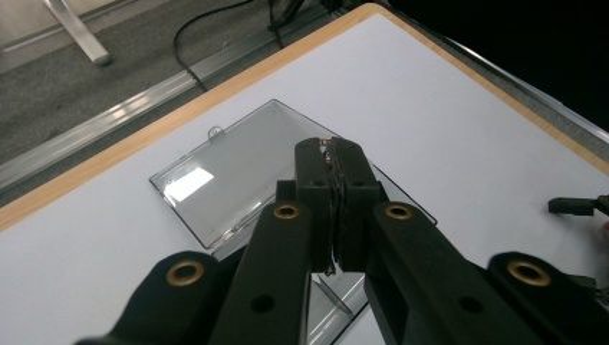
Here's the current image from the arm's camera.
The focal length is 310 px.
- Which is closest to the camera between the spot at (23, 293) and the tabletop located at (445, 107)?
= spot at (23, 293)
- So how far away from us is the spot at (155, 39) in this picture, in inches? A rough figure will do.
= 53
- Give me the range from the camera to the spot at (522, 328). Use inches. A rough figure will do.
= 2
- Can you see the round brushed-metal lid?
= no
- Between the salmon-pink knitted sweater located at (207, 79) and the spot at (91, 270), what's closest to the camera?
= no salmon-pink knitted sweater in view
